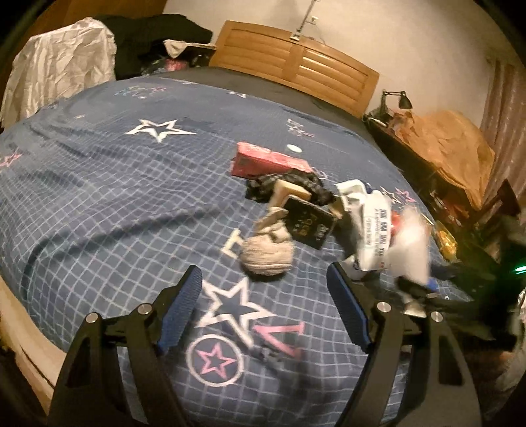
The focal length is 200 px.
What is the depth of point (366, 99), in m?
1.419
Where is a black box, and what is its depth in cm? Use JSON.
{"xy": [309, 225], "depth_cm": 22.8}
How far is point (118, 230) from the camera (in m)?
0.151
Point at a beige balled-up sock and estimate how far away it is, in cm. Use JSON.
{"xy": [268, 253], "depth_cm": 17.4}
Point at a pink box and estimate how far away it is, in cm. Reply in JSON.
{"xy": [266, 161], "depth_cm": 28.7}
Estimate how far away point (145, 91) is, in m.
0.517
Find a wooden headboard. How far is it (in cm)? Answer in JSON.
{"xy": [296, 66], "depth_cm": 137.0}
